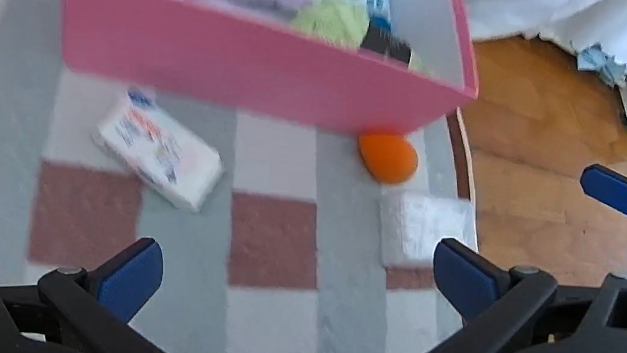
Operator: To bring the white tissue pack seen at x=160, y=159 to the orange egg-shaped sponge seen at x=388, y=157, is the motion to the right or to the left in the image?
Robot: Right
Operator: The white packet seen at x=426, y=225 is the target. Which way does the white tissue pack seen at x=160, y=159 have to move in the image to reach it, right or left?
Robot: Right
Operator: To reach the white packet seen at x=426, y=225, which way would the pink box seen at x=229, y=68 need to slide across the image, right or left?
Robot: Right
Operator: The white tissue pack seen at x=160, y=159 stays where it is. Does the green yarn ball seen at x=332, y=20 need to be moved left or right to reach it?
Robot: Left
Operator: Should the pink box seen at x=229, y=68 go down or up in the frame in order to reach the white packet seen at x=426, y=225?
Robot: Down
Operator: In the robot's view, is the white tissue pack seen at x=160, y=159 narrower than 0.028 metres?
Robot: No
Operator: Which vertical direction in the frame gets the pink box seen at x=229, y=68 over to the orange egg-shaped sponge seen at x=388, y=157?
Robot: Down
